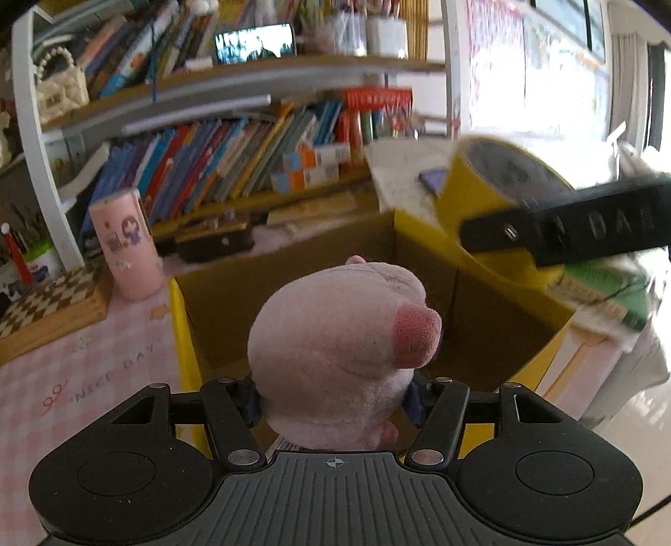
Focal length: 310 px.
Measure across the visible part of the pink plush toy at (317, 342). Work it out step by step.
Real span ≈ 5.9 cm
Opposite edges: (257, 315), (409, 384)
Span in pixels = √((409 − 257)² + (384 − 315)²) = 167 px
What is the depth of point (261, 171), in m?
0.638
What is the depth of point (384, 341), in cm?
9.1
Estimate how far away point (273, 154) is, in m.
0.632
